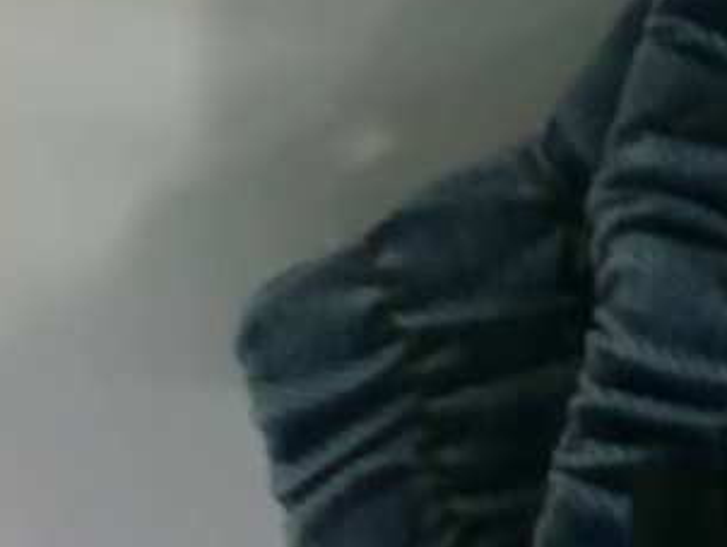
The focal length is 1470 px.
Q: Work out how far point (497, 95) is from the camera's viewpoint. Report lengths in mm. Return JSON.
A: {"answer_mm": 184}
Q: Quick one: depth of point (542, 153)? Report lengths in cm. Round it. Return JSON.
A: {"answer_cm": 16}
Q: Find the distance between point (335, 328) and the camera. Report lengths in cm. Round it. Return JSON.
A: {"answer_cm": 15}
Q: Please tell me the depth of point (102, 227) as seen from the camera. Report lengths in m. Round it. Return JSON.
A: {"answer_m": 0.18}
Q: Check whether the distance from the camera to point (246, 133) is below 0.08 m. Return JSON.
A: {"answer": false}
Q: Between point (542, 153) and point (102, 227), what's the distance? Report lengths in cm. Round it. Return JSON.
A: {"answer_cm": 6}
